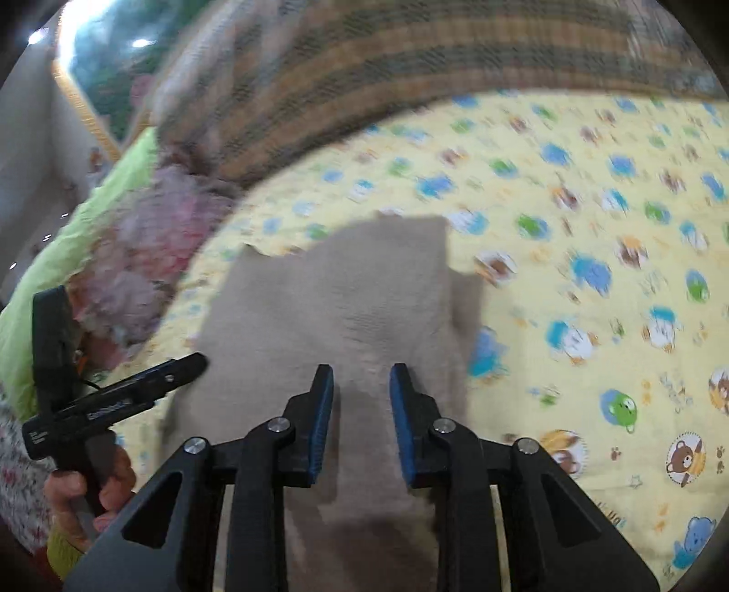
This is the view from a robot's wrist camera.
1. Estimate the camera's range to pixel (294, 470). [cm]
around 6.4 cm
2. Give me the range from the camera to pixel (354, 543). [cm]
around 9.0 cm
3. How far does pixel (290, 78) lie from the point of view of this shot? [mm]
around 313 mm
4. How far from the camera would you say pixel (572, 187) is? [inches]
around 7.2 in
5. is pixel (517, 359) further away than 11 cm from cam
yep
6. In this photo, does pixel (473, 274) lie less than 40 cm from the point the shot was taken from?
yep
